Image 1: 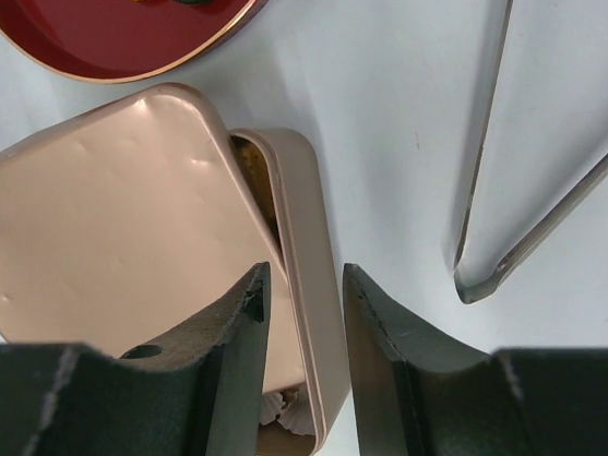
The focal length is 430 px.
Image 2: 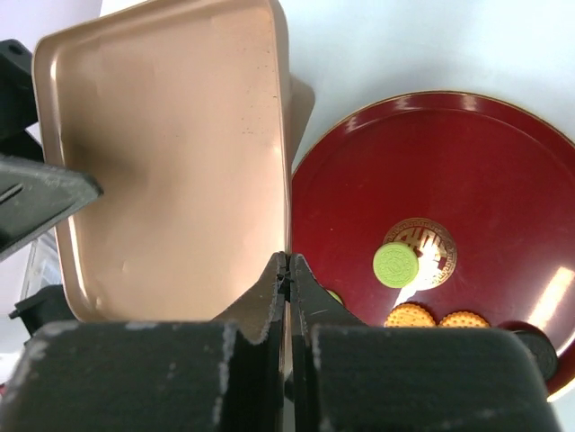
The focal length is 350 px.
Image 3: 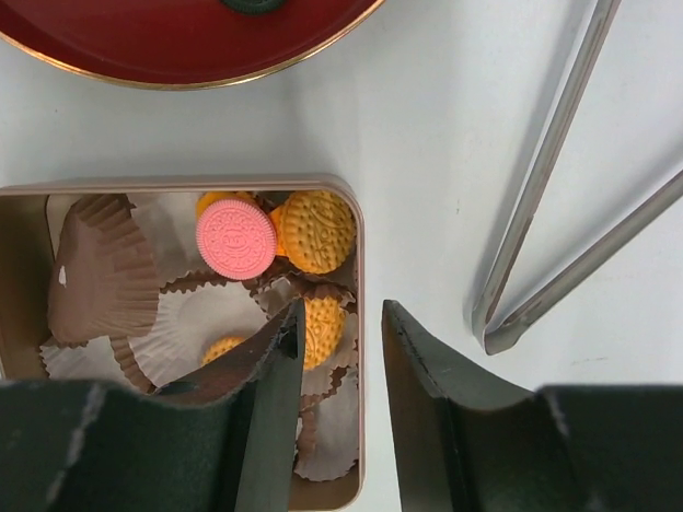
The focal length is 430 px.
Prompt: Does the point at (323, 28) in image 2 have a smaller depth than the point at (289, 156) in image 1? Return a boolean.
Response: False

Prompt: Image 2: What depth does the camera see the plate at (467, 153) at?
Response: 12.6 inches

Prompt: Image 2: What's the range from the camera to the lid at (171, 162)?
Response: 7.6 inches

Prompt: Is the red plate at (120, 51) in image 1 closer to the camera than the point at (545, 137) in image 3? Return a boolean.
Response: False

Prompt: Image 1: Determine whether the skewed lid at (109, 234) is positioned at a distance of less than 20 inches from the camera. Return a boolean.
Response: True

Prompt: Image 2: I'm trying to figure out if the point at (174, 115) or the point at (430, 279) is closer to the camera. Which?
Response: The point at (174, 115)

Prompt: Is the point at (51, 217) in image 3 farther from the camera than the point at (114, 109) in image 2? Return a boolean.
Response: True

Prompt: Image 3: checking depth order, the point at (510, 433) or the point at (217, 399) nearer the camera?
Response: The point at (510, 433)

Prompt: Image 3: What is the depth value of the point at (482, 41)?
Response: 9.1 inches

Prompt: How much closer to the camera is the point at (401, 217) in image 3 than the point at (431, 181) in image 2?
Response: 3.2 inches

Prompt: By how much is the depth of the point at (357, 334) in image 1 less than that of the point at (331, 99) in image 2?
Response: 11.1 inches

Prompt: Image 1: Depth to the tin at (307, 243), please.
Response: 9.0 inches

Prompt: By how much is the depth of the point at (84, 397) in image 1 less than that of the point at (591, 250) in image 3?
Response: 8.6 inches

